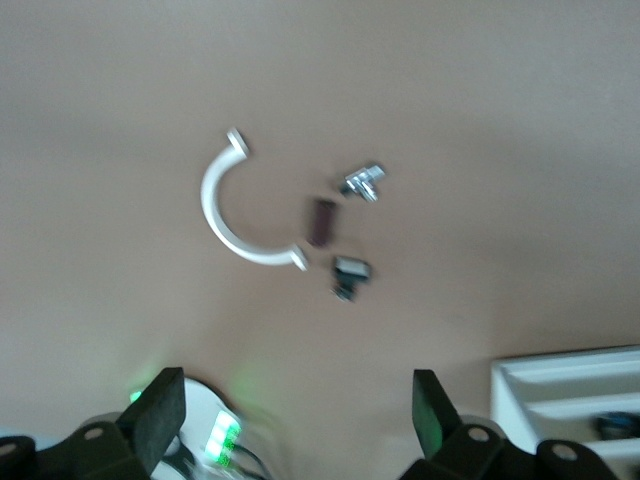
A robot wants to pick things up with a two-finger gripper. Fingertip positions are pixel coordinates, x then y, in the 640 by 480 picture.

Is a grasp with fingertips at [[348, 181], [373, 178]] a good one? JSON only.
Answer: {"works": false, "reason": "too_narrow"}

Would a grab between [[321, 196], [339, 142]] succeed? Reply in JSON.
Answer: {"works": false, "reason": "misses"}

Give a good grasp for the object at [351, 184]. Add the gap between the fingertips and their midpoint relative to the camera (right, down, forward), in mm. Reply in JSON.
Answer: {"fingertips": [[331, 183], [390, 176]], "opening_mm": 77, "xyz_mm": [48, -83, 501]}

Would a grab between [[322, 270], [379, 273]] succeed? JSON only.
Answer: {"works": true}

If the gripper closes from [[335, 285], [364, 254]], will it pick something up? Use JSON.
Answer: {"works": false, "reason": "slips"}

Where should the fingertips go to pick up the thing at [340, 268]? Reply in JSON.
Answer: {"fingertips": [[319, 267], [380, 276]]}

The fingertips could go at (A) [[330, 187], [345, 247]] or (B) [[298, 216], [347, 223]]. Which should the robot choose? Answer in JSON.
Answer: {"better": "B", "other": "slips"}

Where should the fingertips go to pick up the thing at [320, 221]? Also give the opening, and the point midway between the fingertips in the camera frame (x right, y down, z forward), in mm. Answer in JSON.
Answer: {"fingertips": [[305, 218], [340, 225]], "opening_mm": 48, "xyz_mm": [0, -30, 528]}

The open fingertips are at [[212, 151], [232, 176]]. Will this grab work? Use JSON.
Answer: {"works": true}

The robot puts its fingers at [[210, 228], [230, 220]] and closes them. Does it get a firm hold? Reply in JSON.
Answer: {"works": true}

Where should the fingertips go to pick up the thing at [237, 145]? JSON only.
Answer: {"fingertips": [[209, 231], [235, 222]]}

